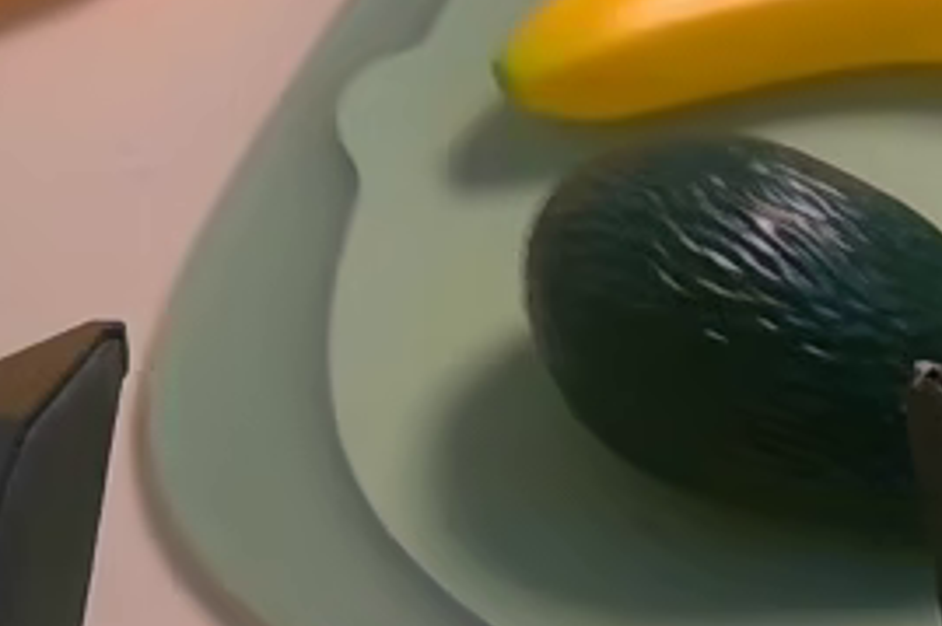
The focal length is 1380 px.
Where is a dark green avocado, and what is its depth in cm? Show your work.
Pixel: (740, 306)
Edge pixels: (715, 493), (869, 186)
Span in the image = sqrt((869 - 715)^2 + (493 - 186)^2) = 343 px
True span: about 5.2 cm
Depth = focal length * true span / span in the image = 1380 * 5.2 / 343 = 20.9 cm
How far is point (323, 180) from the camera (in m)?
0.286
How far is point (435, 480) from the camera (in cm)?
24.5
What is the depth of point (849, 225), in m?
0.204
